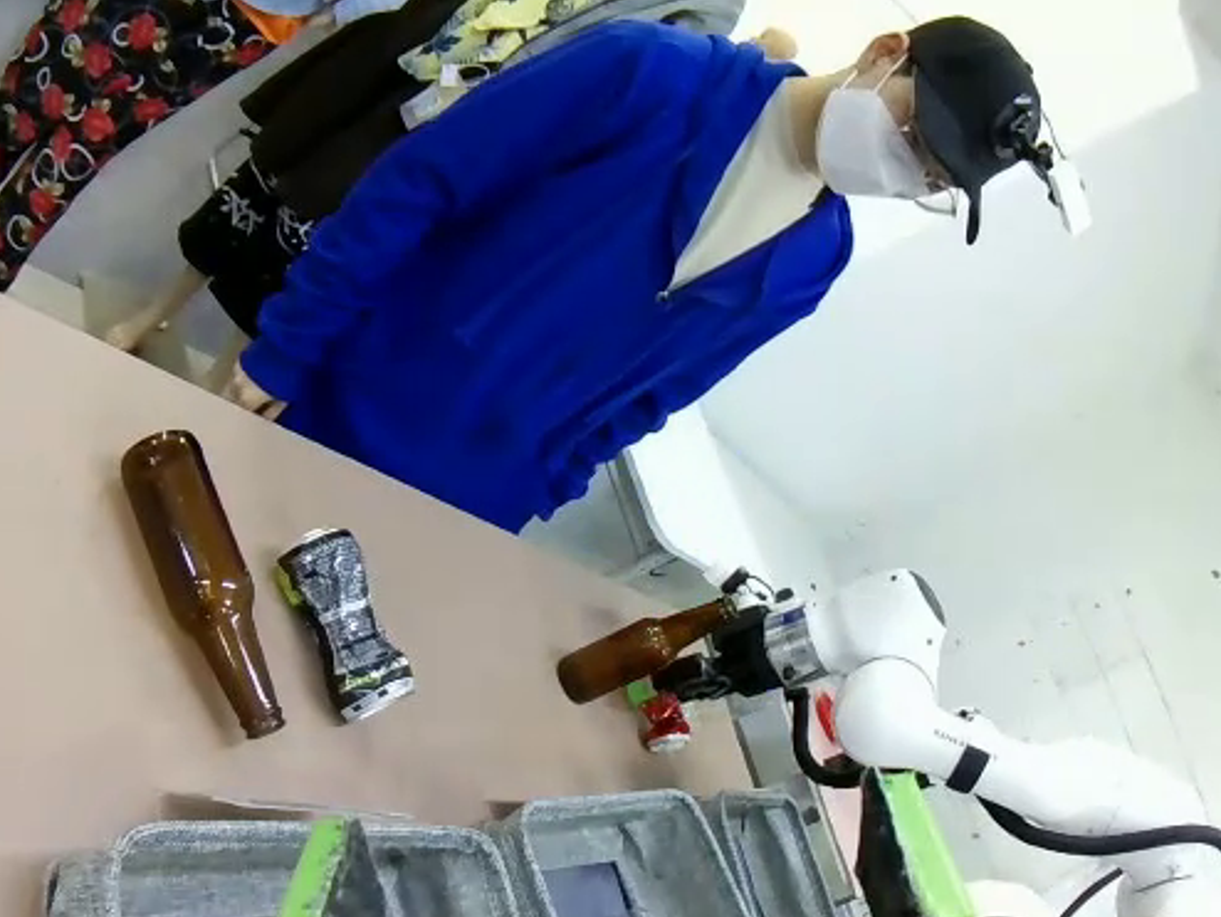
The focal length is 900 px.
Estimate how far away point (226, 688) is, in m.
0.500
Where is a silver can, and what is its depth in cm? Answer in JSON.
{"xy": [344, 624], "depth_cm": 59.8}
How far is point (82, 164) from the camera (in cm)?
105.3
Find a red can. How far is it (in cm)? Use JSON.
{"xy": [658, 725], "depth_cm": 98.9}
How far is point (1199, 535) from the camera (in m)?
2.719
